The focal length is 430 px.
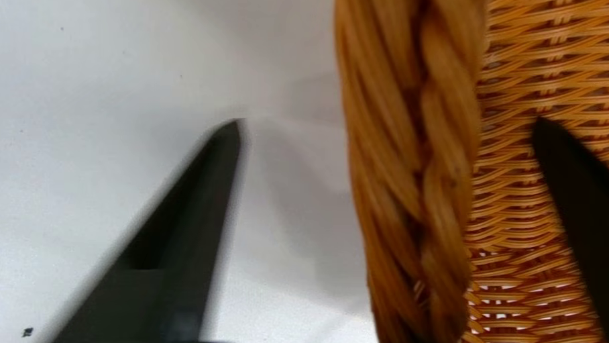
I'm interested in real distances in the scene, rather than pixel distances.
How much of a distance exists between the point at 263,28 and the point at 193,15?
0.062ft

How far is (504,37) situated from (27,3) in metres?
0.129

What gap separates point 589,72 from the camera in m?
0.123

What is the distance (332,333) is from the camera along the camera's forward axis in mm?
209

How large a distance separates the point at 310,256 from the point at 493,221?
73mm

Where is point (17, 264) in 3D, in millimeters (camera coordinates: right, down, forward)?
(-101, 33, 169)

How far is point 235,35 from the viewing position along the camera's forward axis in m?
0.125

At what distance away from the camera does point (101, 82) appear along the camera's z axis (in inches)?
5.18

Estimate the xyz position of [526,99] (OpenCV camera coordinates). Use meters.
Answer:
(0.067, -0.022, 0.123)

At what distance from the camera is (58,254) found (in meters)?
0.168

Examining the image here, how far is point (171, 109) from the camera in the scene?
5.40 inches

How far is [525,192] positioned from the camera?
14.0 centimetres

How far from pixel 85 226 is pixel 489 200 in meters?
0.140

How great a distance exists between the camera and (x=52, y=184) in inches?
5.93

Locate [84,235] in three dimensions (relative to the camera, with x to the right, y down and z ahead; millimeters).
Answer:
(-76, 22, 164)

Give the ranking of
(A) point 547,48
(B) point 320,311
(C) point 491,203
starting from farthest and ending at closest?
(B) point 320,311 > (C) point 491,203 > (A) point 547,48

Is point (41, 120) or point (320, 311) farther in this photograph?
point (320, 311)

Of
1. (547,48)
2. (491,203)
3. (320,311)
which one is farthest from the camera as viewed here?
(320,311)

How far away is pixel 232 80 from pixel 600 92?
0.379ft

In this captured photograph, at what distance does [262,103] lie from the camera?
0.138m

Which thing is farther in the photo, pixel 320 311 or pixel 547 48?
pixel 320 311

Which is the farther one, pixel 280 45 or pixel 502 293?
pixel 502 293
